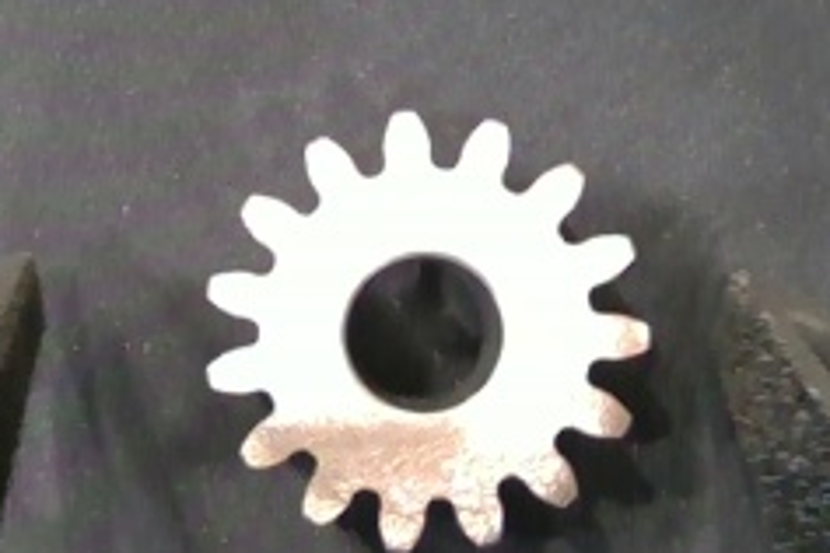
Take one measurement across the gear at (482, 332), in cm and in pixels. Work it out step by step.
Actual size ≈ 3.7 cm
Endpoints: (260, 332), (646, 332)
Size in the image = 646 − 260 = 386 px
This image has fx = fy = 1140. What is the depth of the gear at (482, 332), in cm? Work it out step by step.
Depth = focal length × actual size / size in the image = 1140 × 3.7 / 386 = 10.9 cm
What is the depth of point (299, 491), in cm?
13.6
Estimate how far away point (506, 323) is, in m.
0.108
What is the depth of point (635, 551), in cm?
13.3
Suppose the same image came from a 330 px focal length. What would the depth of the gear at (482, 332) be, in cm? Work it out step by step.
Depth = focal length × actual size / size in the image = 330 × 3.7 / 386 = 3.2 cm
